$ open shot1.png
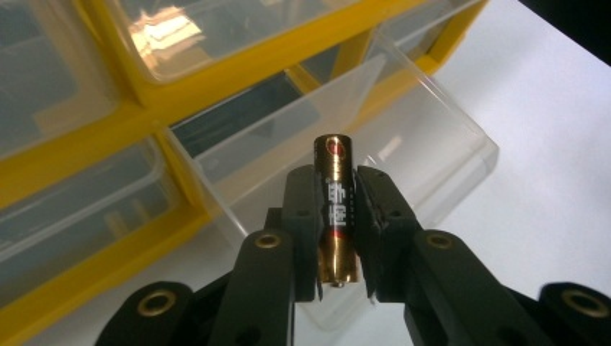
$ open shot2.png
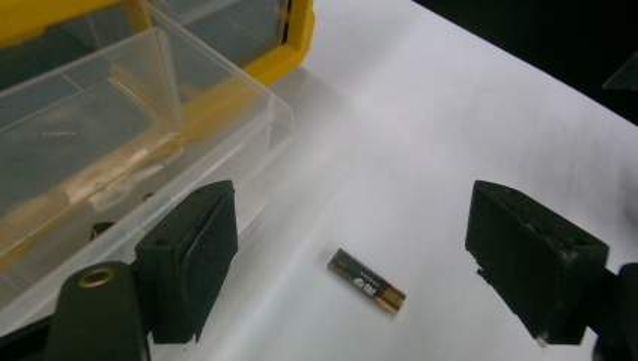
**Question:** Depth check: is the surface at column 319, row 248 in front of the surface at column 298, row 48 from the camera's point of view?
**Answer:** yes

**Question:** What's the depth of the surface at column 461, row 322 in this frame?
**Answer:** approx. 8.1 in

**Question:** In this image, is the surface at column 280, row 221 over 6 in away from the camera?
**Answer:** yes

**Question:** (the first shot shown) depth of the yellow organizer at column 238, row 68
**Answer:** approx. 4.8 in

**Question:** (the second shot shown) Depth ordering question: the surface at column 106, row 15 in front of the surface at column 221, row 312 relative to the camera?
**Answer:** yes

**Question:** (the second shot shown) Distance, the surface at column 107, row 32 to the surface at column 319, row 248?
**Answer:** approx. 6.3 in

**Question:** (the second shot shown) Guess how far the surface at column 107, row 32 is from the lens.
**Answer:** approx. 5.7 in

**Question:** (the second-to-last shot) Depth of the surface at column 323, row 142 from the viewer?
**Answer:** approx. 4.0 in

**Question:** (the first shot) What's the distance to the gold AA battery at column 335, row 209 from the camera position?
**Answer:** approx. 3.6 in

